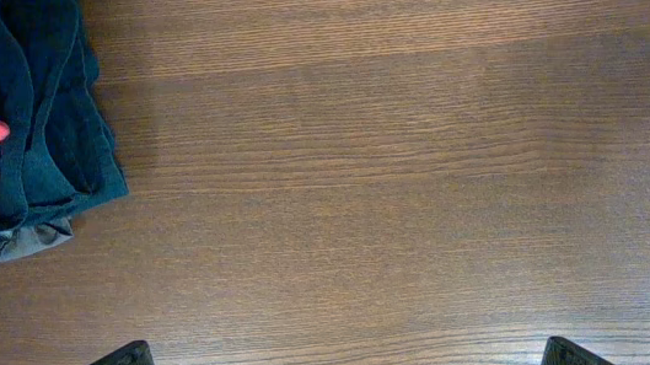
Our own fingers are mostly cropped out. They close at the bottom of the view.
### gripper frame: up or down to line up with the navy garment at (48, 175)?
down

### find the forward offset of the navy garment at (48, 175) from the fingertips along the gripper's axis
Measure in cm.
20.6 cm

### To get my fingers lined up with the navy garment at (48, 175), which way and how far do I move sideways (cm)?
22.4 cm left

